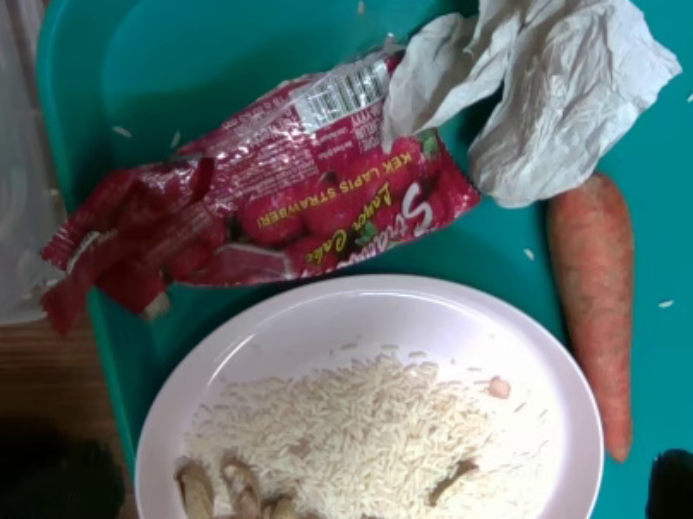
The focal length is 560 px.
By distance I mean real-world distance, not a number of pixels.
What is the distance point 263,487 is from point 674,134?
0.213 meters

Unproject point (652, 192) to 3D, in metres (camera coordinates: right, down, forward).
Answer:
(0.118, -0.026, 0.206)

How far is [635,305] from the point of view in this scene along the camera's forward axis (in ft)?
0.724

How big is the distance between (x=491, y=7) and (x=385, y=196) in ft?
0.212

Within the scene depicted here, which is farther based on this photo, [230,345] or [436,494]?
[436,494]

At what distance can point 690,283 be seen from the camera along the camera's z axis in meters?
0.219

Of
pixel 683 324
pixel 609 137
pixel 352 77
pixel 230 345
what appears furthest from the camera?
pixel 683 324

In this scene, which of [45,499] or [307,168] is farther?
[307,168]

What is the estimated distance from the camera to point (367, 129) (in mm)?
179

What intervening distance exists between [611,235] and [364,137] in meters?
0.091

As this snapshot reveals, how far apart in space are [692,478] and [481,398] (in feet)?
0.484

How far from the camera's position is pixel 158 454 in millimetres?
221

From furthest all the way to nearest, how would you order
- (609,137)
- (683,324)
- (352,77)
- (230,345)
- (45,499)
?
(683,324) > (230,345) > (352,77) > (609,137) > (45,499)

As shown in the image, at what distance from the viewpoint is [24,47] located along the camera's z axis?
18.4 centimetres

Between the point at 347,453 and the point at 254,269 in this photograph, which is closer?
the point at 254,269

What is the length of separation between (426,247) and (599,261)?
62 mm

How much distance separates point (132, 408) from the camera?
0.215m

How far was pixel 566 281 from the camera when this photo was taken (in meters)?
0.198

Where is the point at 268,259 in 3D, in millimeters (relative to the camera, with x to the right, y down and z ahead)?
(-26, 0, 192)

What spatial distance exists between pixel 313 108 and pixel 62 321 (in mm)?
101

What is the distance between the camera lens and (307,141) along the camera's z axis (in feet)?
0.585

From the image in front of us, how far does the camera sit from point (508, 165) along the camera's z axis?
16.5 centimetres

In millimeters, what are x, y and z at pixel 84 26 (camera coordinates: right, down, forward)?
(-80, -71, 177)
